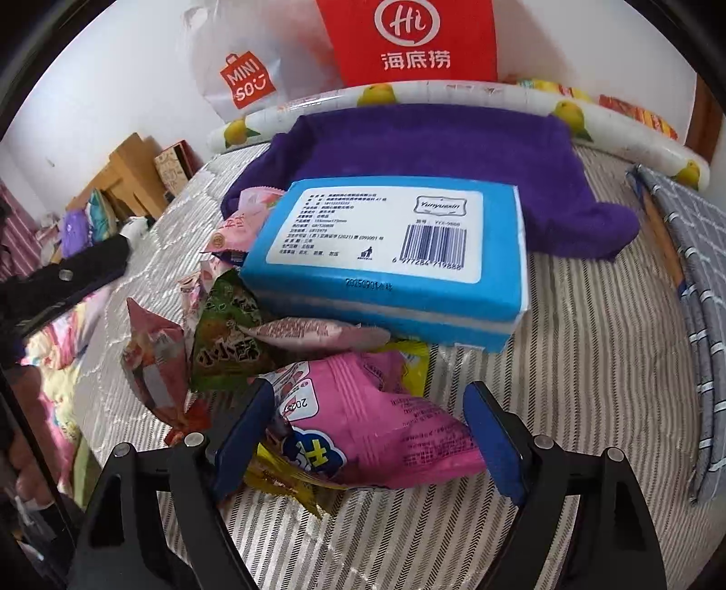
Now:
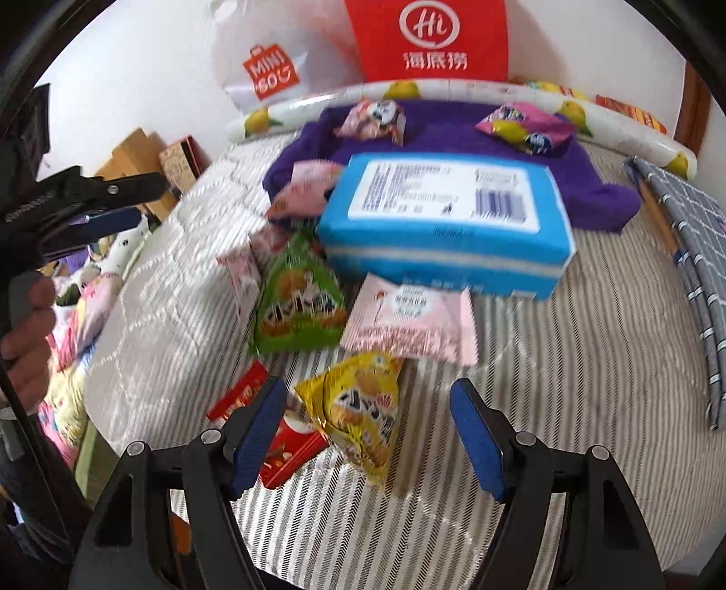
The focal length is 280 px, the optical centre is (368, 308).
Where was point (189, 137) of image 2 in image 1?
[183, 142]
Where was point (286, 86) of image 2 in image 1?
[262, 94]
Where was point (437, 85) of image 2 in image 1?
[414, 87]
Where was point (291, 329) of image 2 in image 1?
[222, 371]
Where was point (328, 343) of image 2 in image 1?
hidden
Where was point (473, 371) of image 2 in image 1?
hidden
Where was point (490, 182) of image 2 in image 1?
[430, 214]
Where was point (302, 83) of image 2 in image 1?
[278, 90]
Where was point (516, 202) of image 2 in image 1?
[455, 241]
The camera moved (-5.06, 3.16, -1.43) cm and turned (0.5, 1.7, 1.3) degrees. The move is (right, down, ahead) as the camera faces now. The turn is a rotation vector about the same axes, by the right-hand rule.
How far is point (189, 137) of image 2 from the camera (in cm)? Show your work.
Match in image 1: (183, 142)
Lens distortion: too large to triangulate
Depth by eye ≈ 58.2 cm
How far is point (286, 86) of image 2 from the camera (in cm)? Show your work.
Match in image 1: (262, 94)
Lens distortion: too large to triangulate
Depth by eye ≈ 33.4 cm
